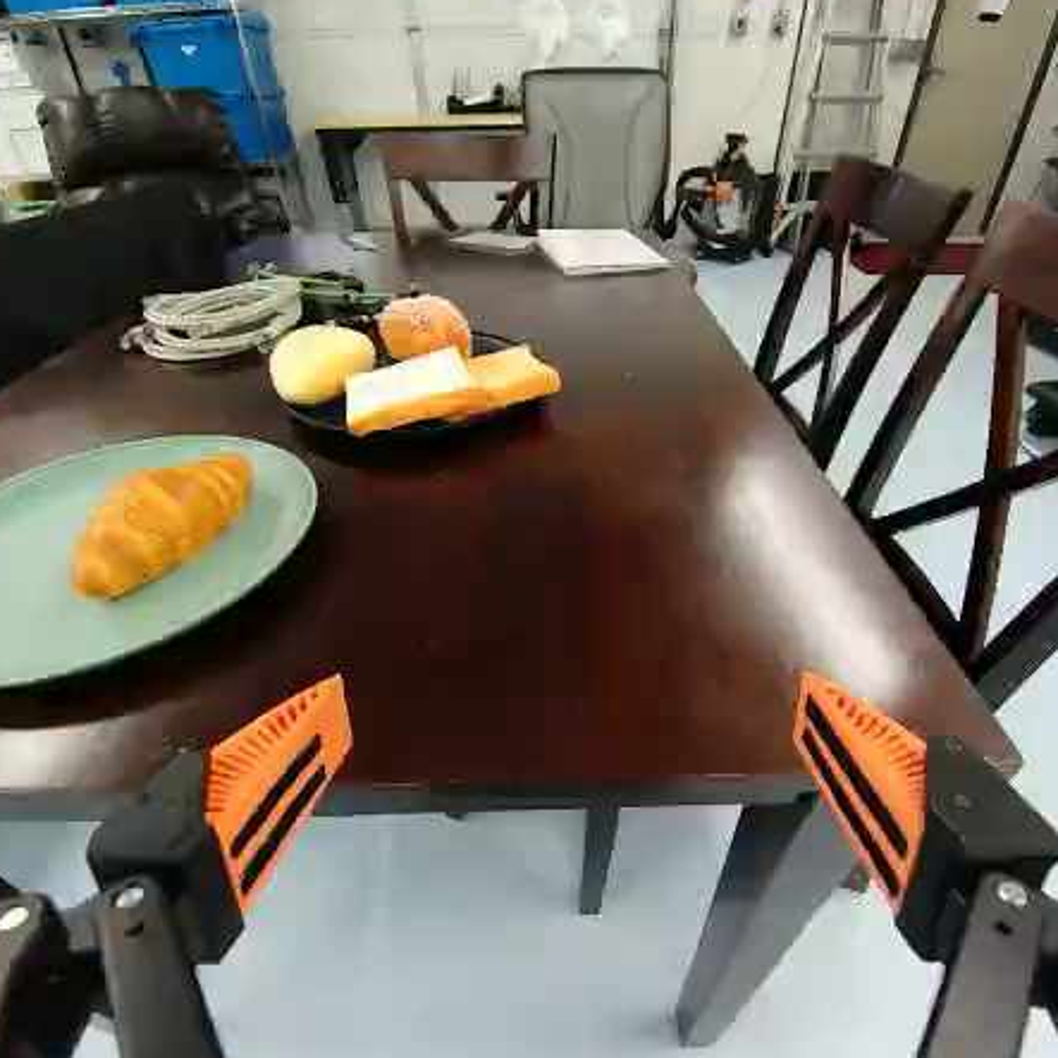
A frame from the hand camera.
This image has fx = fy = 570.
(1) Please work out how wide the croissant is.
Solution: 0.067 m.
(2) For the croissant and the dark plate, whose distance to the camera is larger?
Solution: The dark plate.
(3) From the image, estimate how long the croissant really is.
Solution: 0.119 m.
